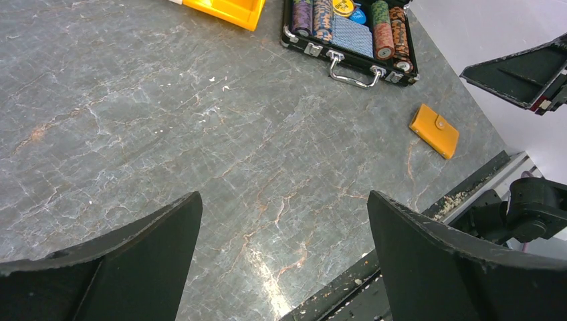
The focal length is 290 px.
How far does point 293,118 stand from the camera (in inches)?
18.96

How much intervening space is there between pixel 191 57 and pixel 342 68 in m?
0.28

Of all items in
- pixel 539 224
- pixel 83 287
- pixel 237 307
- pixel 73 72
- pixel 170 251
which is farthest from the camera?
pixel 539 224

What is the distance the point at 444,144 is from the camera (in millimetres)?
580

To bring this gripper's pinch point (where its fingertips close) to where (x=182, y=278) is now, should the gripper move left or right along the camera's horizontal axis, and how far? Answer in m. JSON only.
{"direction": "left", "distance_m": 0.042}

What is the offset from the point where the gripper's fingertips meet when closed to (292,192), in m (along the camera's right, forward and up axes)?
(0.008, 0.281, -0.027)

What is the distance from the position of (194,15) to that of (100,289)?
1.680 ft

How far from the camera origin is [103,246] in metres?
0.08

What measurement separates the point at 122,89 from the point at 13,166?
0.494 ft

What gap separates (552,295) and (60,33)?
0.53m

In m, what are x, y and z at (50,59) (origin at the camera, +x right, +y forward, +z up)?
(-0.308, 0.372, 0.132)

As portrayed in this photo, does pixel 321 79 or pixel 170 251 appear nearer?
pixel 170 251

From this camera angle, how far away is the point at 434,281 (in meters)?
0.08

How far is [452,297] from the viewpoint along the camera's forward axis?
0.07m

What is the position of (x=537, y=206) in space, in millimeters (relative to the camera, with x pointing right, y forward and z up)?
(367, 422, -66)

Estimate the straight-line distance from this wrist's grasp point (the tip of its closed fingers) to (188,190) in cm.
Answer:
26.0

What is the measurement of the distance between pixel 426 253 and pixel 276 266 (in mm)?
320

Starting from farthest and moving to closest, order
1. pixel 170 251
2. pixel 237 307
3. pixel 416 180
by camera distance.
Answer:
1. pixel 416 180
2. pixel 237 307
3. pixel 170 251

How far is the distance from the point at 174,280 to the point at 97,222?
275 millimetres

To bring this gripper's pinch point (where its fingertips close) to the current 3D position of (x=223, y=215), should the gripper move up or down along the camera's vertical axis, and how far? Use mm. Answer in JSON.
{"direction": "down", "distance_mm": 51}

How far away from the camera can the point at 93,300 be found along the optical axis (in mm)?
66

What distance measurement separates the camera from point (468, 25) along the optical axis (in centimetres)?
69.2

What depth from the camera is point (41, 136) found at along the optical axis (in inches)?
13.21

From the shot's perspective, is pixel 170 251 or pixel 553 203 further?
pixel 553 203

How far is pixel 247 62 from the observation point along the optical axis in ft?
1.60

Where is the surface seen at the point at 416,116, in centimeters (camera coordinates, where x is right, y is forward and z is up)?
(25.8, 58.3, 9.3)

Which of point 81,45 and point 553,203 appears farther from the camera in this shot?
point 553,203
